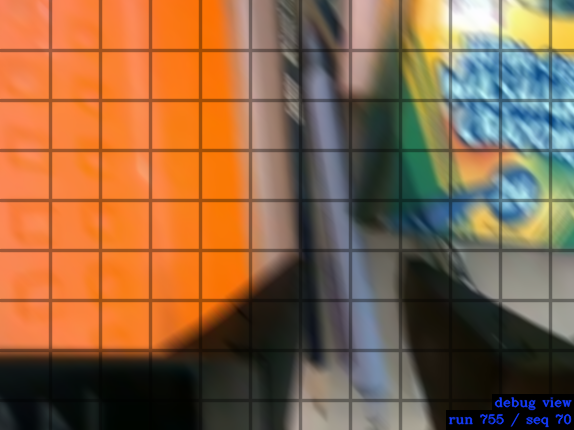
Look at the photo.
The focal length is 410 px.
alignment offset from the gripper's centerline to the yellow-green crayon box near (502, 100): 3 cm to the right, then 5 cm up
